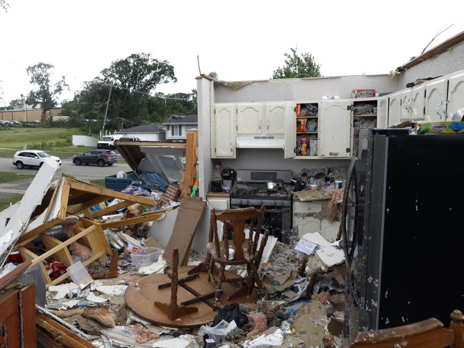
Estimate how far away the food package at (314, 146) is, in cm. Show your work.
Edge pixels: (313, 139), (313, 156)
Real span ≈ 35.7 cm
Apparent span = 156 - 139 = 17 px
Focal length ≈ 390 px
Distance = focal length × real span / apparent span = 390 × 35.7 / 17 = 819.0 cm
